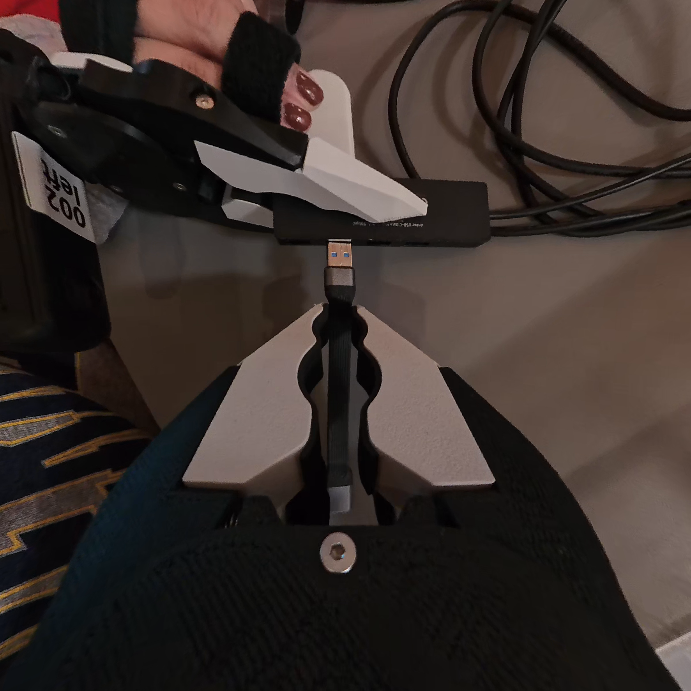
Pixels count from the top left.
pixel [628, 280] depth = 15.6 centimetres
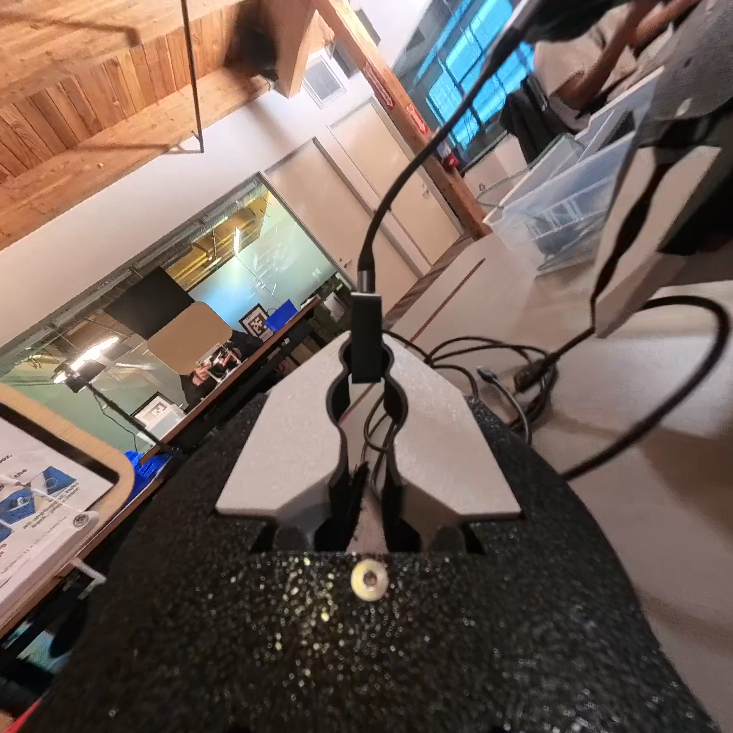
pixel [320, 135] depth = 411.2 centimetres
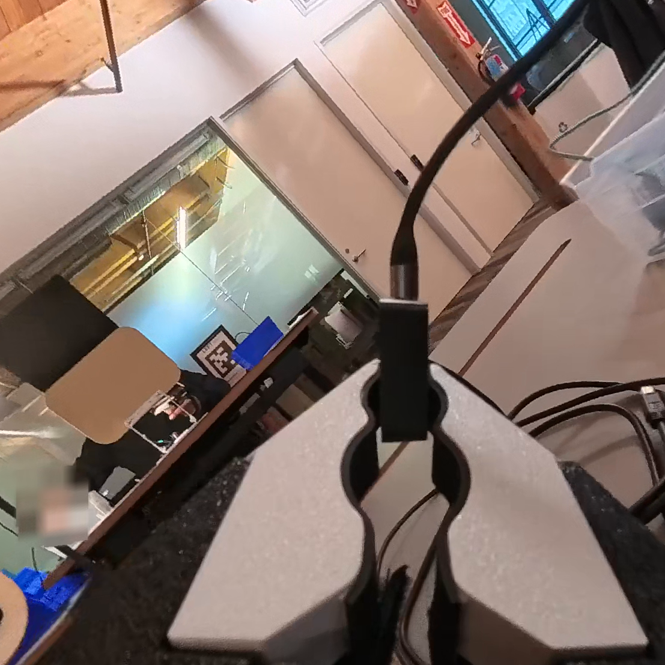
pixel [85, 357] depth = 161.1 centimetres
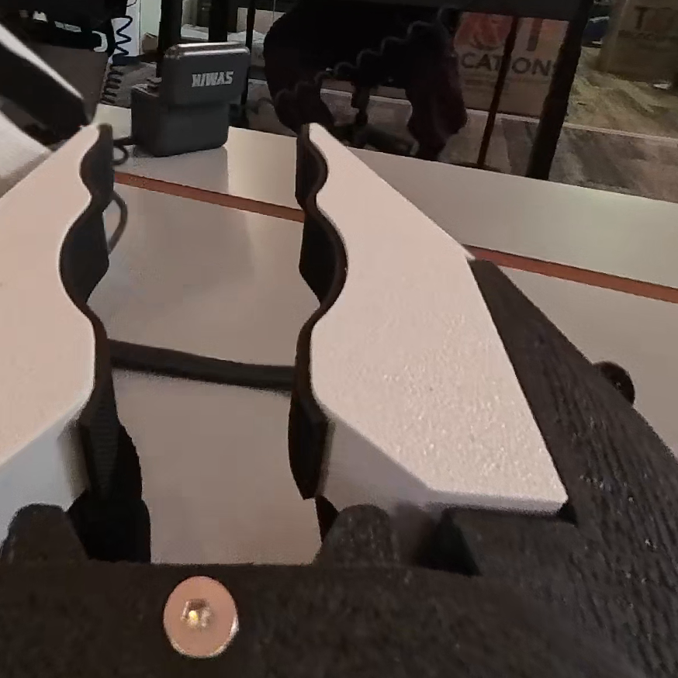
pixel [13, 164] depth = 12.8 centimetres
